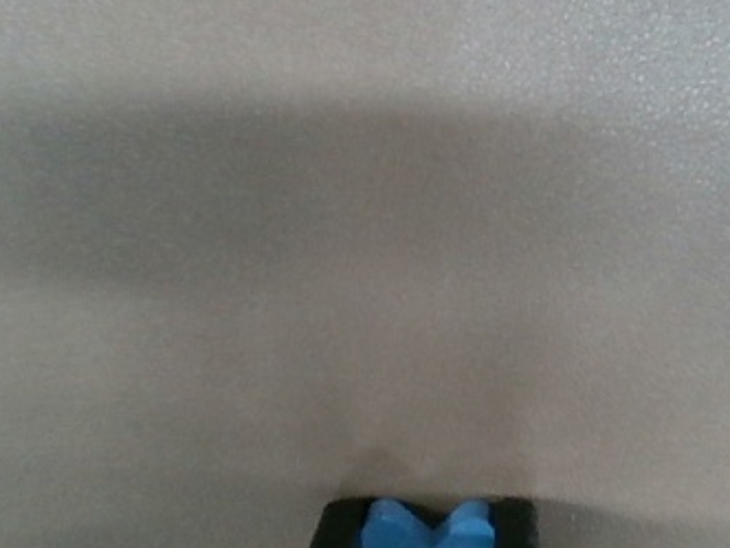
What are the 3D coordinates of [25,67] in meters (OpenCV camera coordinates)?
(-0.057, -0.036, 0.153)

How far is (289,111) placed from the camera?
148 mm

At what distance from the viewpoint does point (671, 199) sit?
0.460 feet

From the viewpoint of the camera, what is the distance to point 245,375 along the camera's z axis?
15.8 cm

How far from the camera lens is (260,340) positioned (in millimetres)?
156

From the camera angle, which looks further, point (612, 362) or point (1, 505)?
point (1, 505)

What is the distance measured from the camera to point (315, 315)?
0.504 feet

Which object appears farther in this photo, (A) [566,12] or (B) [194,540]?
(B) [194,540]

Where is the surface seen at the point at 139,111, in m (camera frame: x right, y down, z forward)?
(-0.038, -0.028, 0.151)

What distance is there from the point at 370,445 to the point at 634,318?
53 mm

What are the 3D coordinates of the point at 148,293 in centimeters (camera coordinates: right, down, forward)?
(-3.8, 0.3, 15.7)

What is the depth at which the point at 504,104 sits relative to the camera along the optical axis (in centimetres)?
14.2

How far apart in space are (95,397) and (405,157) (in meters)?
0.071

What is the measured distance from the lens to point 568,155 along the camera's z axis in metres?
0.142

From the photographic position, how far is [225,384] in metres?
0.158

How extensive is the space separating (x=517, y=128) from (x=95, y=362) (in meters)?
0.086

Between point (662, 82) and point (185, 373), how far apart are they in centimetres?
9.8

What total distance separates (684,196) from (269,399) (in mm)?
82

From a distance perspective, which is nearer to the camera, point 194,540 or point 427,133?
point 427,133

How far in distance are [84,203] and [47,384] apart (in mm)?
34

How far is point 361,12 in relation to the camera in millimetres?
143
